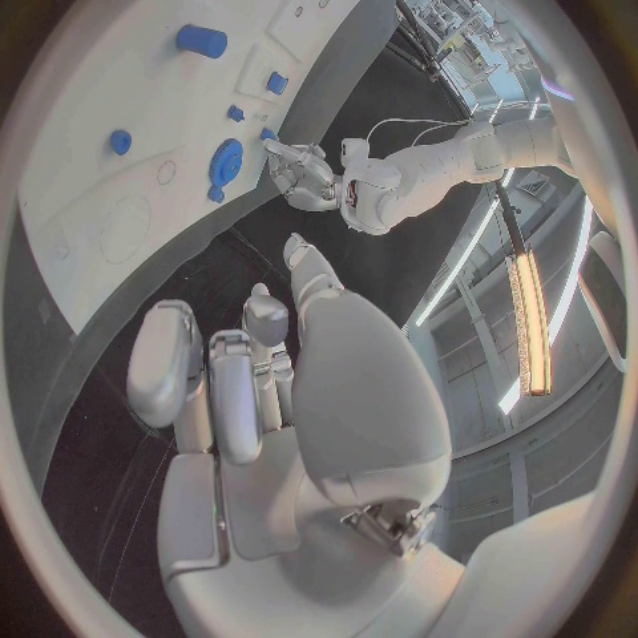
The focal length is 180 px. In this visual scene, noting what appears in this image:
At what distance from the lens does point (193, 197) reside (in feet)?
0.615

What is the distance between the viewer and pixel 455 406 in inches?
78.70

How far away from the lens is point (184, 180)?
15.2cm

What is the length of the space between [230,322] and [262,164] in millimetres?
548

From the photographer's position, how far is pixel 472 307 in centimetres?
190.5

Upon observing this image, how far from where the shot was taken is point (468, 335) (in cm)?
204.8

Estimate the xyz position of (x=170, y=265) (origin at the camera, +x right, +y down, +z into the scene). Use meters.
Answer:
(-0.223, -0.067, 0.224)

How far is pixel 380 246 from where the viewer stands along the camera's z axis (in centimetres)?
107.3

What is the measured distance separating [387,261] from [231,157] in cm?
110.5

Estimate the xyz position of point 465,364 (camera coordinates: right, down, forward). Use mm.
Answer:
(2246, 543, 2030)

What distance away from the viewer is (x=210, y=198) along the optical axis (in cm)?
21.7

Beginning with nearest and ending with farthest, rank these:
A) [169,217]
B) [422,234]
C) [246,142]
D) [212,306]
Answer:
1. [169,217]
2. [246,142]
3. [212,306]
4. [422,234]

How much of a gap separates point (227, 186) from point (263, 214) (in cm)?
65.6

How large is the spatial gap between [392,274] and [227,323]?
3.385 ft

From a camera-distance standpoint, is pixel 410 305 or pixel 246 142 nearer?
pixel 246 142

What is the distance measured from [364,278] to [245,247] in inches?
29.89

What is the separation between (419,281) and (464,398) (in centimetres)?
196.5

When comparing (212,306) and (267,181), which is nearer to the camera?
(267,181)

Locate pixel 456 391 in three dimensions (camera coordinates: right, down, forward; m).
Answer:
(2.119, 0.860, 2.057)

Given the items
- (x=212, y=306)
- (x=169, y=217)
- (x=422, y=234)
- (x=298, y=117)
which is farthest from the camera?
(x=422, y=234)

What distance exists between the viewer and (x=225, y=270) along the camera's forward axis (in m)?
0.715

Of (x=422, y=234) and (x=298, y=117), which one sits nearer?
(x=298, y=117)

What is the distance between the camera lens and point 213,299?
0.676 m
